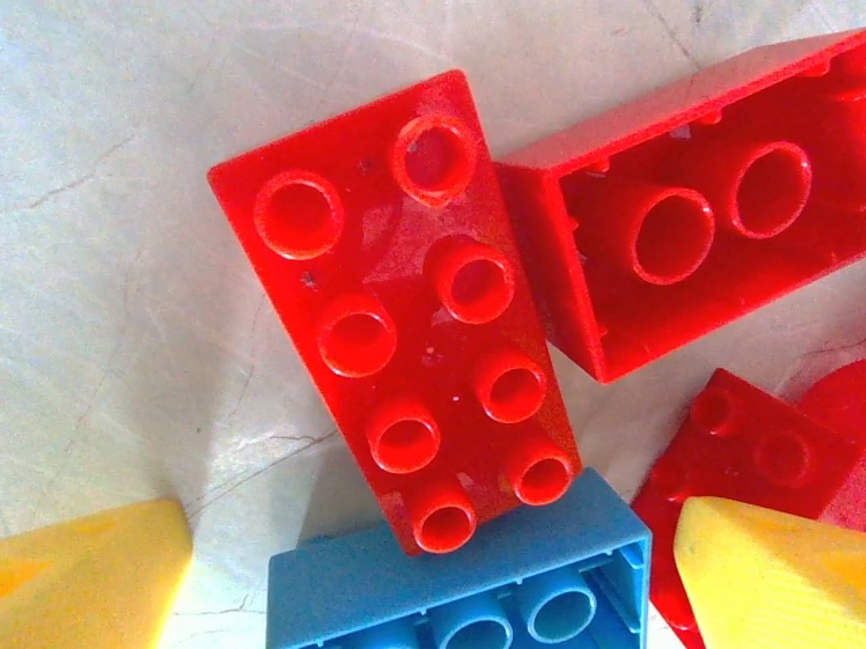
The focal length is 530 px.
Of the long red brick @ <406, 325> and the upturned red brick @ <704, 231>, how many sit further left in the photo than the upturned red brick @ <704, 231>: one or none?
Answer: one
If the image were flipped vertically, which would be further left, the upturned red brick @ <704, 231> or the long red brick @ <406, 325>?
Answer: the long red brick
